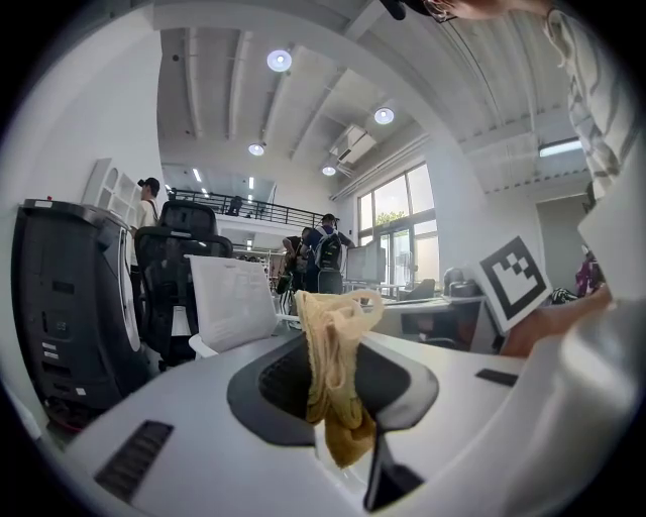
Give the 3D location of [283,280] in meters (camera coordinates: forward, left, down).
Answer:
(2.378, 0.684, 0.355)

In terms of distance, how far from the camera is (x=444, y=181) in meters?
3.061

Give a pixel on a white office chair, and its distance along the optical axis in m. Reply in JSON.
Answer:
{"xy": [235, 303], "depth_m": 0.664}

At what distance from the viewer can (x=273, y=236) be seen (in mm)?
5746

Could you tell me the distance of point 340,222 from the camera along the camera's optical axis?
6854 mm

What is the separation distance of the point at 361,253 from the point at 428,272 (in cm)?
311.9

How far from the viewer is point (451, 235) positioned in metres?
2.993

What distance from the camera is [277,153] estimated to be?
17.798ft

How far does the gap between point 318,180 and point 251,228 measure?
3619mm

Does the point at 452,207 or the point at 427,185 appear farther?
the point at 427,185

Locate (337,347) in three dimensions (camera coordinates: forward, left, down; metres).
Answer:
(0.086, -0.007, 0.055)

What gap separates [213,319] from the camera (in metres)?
0.513

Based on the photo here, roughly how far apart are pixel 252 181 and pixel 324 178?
3.137m

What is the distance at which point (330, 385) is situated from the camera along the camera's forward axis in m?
0.082

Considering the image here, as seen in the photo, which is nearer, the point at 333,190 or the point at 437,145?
the point at 437,145

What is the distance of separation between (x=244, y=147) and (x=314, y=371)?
23.389 ft

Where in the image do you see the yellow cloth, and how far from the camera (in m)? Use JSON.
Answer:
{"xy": [336, 376], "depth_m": 0.084}

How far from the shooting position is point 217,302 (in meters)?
0.565

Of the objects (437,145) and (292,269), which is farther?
(437,145)
